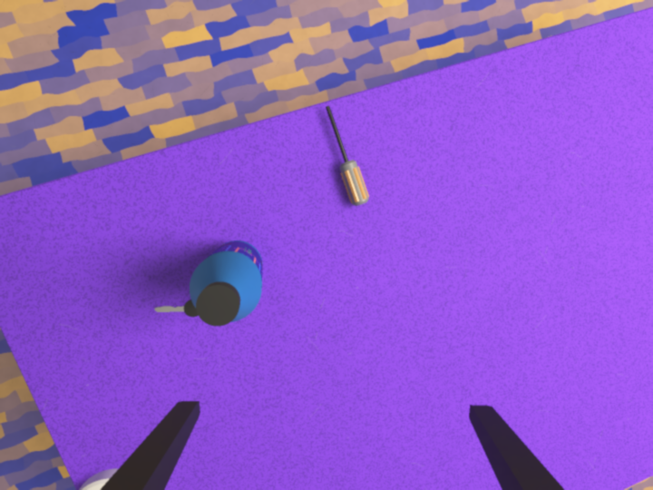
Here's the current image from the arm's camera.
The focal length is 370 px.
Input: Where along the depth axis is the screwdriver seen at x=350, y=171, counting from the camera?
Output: 44.2 cm
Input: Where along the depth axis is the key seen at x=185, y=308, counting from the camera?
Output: 44.4 cm
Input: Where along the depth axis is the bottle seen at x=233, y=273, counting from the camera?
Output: 29.7 cm
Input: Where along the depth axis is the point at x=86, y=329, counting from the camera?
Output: 43.1 cm
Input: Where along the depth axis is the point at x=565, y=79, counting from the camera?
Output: 50.1 cm
